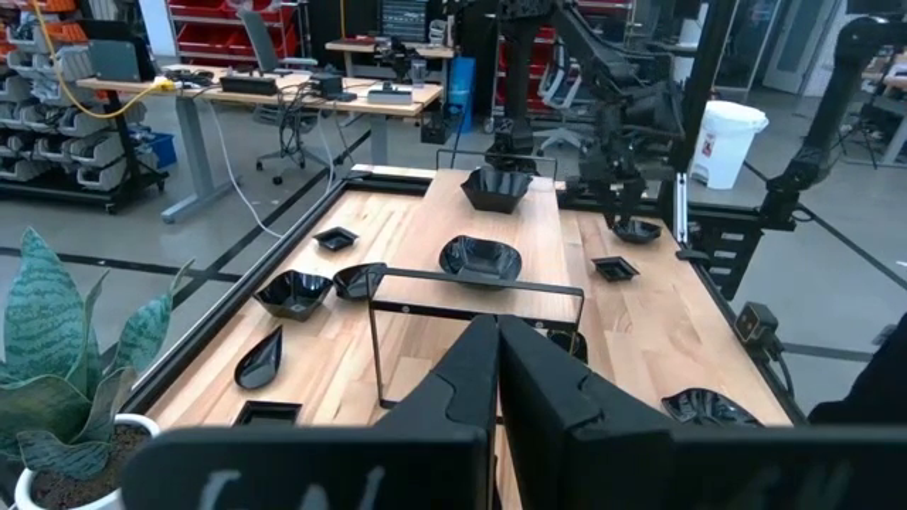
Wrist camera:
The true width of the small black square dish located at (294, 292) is 8.4 centimetres.
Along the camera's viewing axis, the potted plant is 33.5 centimetres out.
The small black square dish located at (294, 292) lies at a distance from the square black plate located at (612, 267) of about 52.6 centimetres.
